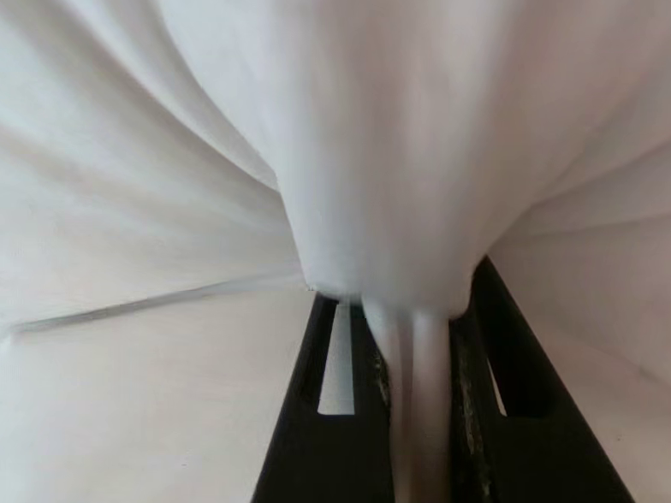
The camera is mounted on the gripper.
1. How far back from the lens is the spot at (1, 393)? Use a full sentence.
The spot at (1, 393) appears at a camera distance of 25.9 centimetres.
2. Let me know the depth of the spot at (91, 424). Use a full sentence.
Relative to the camera, the spot at (91, 424) sits at a depth of 24.8 centimetres.
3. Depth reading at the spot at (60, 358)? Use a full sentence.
Along the camera's viewing axis, the spot at (60, 358) is 24.9 centimetres out.
